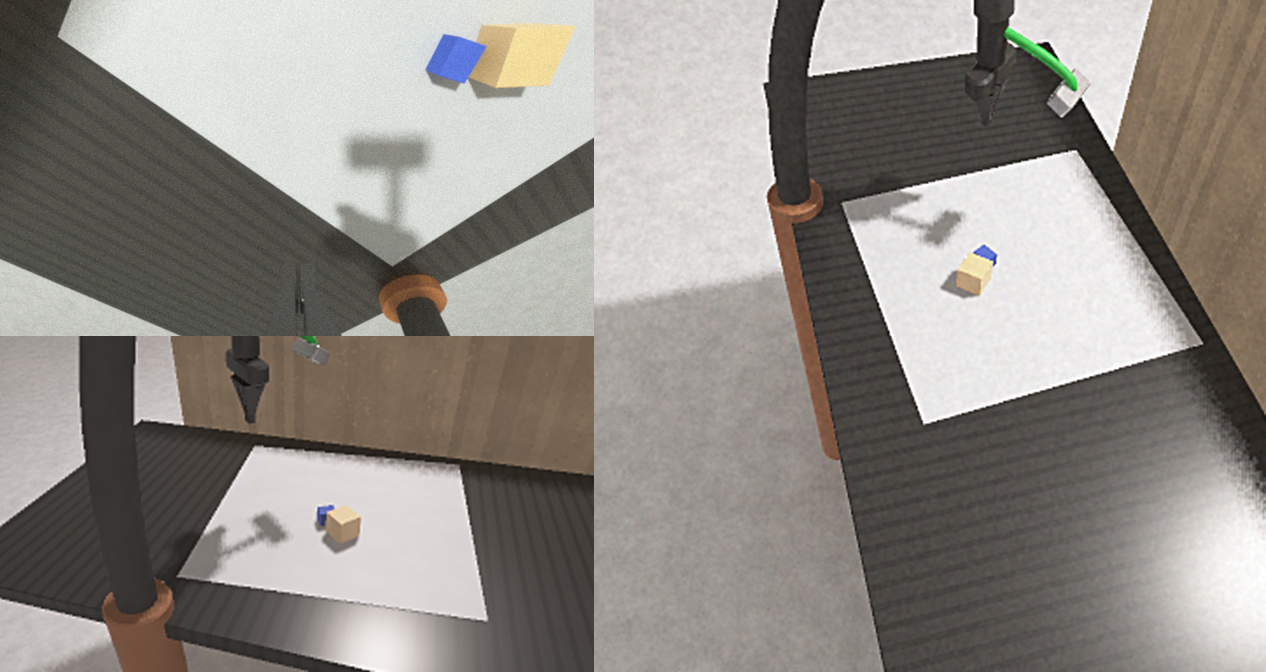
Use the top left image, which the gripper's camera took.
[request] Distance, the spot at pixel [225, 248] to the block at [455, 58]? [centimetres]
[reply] roughly 31.3 centimetres
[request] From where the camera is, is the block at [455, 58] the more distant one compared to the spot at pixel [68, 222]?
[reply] no
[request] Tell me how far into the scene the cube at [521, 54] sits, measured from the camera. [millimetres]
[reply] roughly 186 millimetres
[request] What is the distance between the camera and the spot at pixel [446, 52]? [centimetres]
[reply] roughly 20.3 centimetres
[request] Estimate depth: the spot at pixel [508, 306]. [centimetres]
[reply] roughly 189.5 centimetres
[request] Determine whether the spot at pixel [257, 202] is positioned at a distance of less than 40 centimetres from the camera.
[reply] yes
